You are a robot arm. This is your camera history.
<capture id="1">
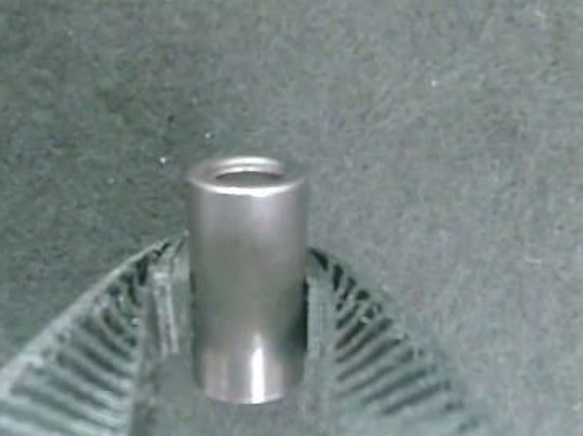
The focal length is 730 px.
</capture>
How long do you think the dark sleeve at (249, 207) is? 3.8 cm.
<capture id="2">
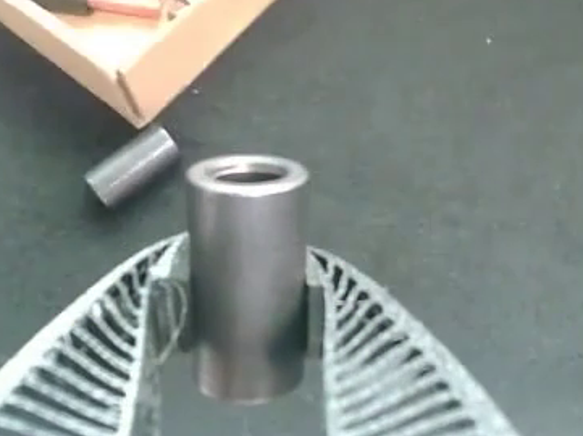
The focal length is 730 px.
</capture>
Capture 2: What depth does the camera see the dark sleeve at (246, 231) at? 11.0 cm.
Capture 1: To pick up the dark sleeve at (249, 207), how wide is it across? 1.7 cm.
